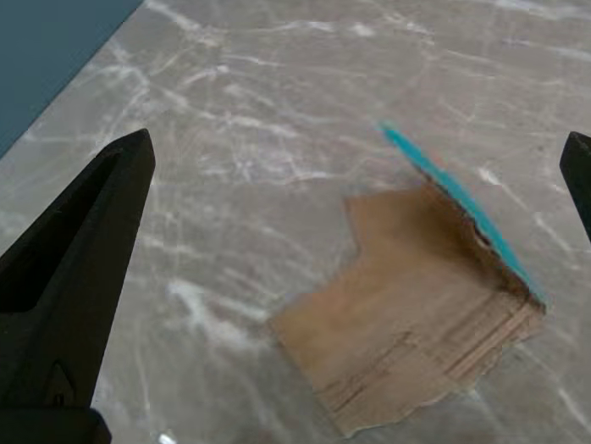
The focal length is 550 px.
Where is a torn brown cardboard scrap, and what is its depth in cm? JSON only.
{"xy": [393, 336], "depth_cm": 16.8}
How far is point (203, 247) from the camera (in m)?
0.19
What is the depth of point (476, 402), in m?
0.15
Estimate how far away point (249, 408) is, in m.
0.16
